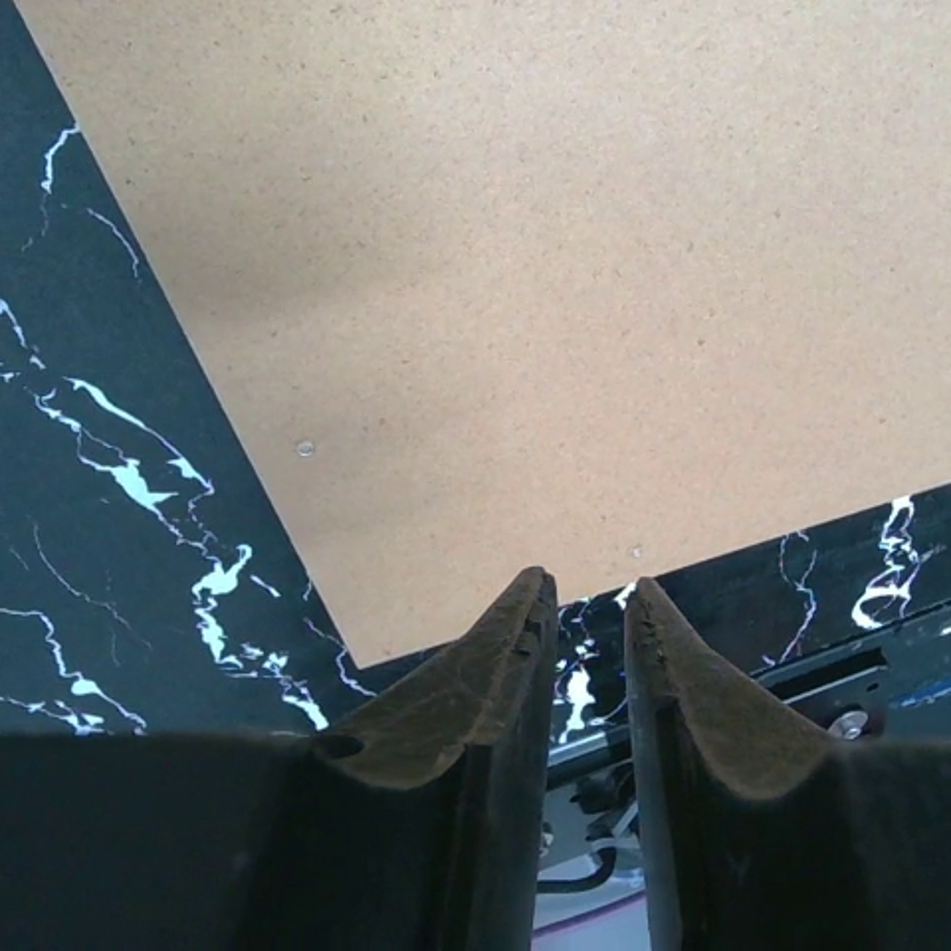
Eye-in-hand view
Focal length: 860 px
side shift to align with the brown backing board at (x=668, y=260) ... 2 centimetres right
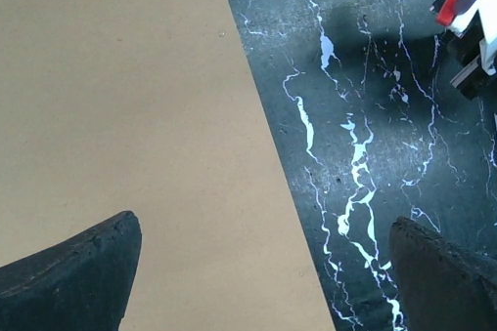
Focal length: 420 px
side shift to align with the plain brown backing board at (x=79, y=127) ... 16 centimetres left
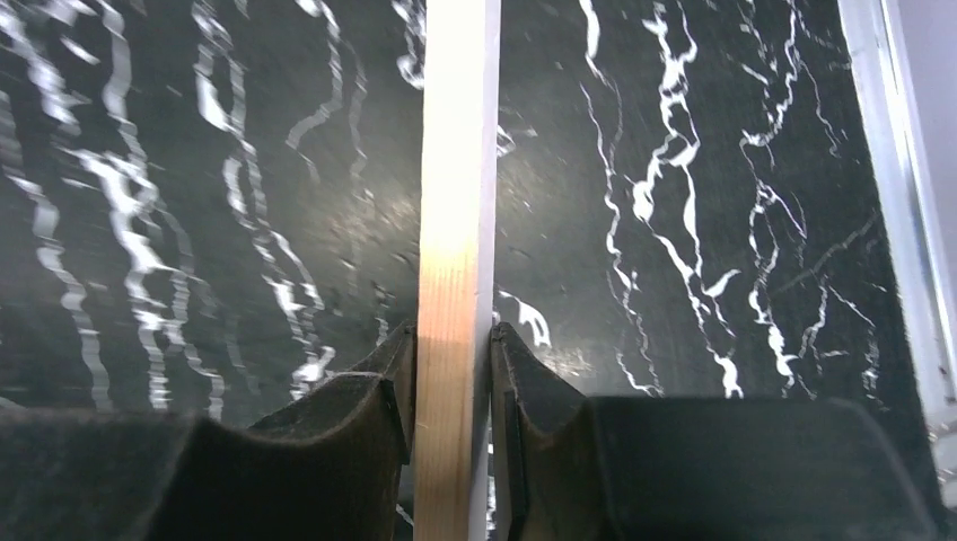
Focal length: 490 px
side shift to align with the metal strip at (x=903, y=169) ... 26 centimetres right
